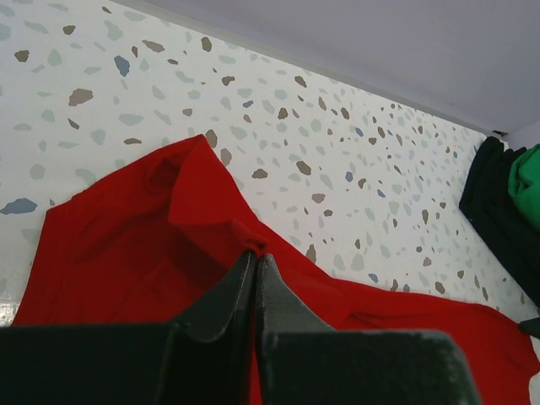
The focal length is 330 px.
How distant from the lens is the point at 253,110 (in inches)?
14.43

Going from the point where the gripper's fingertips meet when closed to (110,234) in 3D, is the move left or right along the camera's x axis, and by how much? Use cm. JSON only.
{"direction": "left", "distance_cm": 11.5}

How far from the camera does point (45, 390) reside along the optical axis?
3.0cm

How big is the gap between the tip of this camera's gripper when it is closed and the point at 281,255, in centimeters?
16.6

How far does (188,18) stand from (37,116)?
0.204 meters

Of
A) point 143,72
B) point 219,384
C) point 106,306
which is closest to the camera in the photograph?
point 219,384

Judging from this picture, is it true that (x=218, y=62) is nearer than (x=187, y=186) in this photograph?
No

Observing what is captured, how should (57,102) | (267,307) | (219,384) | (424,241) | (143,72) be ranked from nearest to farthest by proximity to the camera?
(219,384)
(267,307)
(57,102)
(143,72)
(424,241)

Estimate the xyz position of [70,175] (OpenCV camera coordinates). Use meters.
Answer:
(-0.156, -0.022, 0.248)

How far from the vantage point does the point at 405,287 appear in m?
0.405

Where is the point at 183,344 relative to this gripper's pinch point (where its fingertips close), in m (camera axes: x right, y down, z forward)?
(-0.003, -0.008, -0.109)

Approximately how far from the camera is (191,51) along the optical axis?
0.348 m

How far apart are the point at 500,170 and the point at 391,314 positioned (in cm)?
39.2

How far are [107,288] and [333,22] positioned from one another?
1.308 ft

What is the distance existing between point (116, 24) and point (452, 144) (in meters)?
0.557

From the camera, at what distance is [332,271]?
351mm

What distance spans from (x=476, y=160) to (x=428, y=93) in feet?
0.516

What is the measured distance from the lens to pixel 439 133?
0.581 meters

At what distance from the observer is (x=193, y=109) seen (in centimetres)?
32.6

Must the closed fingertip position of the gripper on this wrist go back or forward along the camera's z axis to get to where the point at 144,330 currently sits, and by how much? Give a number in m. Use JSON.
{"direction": "back", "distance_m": 0.115}

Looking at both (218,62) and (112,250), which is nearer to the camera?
(112,250)

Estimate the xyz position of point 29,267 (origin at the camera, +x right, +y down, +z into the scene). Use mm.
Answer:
(-164, 41, 217)

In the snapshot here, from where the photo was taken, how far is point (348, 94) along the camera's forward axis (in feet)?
1.553

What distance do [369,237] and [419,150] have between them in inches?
8.50

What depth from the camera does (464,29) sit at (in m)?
0.448

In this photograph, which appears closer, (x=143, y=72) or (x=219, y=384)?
(x=219, y=384)

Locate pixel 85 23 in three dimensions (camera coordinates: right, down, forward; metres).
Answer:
(-0.172, -0.165, 0.295)
